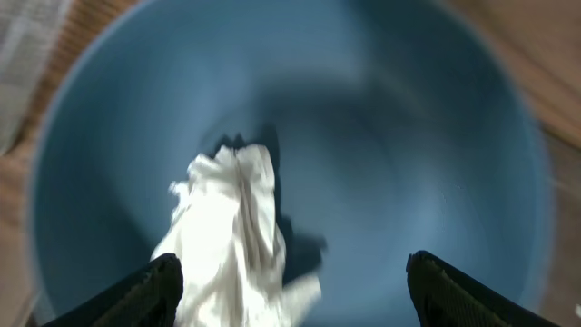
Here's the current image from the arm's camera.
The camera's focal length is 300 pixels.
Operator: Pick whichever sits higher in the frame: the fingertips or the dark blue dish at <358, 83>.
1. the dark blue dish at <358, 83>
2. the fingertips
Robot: 1. the dark blue dish at <358, 83>
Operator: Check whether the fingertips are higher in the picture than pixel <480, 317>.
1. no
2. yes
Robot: 2. yes
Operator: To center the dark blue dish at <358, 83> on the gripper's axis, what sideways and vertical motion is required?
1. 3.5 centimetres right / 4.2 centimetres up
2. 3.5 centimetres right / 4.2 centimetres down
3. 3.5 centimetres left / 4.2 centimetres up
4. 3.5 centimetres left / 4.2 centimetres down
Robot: 1. 3.5 centimetres right / 4.2 centimetres up
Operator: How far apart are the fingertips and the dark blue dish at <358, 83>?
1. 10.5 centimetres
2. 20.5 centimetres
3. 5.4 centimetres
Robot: 1. 10.5 centimetres
